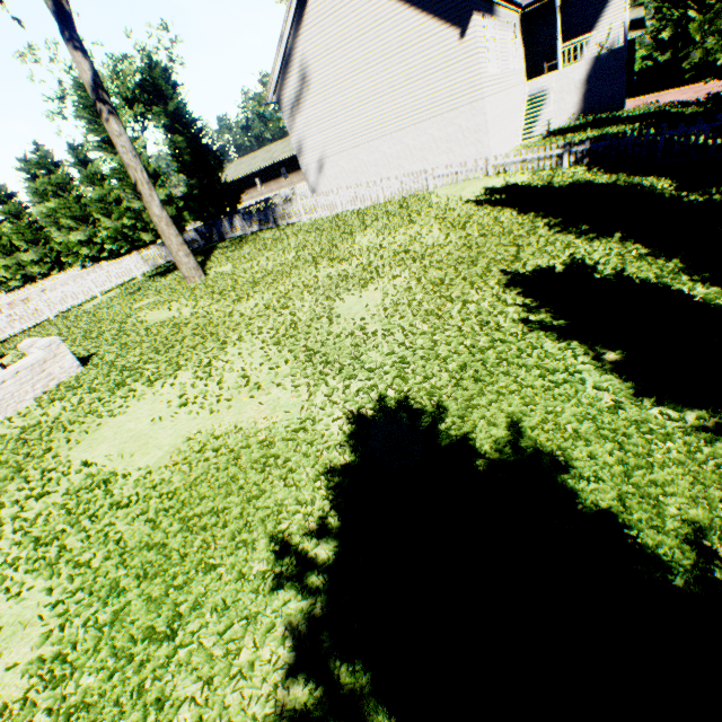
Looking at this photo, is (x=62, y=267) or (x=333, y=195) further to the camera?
(x=62, y=267)

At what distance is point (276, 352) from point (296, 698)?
5279mm

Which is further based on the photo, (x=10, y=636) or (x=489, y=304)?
(x=489, y=304)

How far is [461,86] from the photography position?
49.1ft

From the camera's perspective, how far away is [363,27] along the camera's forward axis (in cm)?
1538

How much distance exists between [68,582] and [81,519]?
0.96 metres

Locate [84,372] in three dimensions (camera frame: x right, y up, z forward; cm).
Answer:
(-705, -30, 919)

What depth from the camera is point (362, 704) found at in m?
2.57

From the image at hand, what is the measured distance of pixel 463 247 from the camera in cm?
914

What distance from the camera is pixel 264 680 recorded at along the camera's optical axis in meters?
2.79

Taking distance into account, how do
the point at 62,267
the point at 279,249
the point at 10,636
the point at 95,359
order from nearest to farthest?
the point at 10,636 → the point at 95,359 → the point at 279,249 → the point at 62,267

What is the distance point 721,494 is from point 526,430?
5.44 feet

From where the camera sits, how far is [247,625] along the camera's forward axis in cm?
309

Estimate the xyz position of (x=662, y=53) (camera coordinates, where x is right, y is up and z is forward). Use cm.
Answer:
(2226, 2267, 2662)

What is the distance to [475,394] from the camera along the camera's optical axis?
4.82 m

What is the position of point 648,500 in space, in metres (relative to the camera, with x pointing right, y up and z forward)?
(2.60, -1.26, 3.27)

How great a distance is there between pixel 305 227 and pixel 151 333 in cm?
1073

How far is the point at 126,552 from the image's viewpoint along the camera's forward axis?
4.00m

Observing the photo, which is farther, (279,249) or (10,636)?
(279,249)

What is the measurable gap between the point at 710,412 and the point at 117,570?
665 centimetres

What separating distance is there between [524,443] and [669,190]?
1063 centimetres

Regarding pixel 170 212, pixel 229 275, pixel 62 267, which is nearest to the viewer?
pixel 229 275

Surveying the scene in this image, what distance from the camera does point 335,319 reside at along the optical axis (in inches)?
295
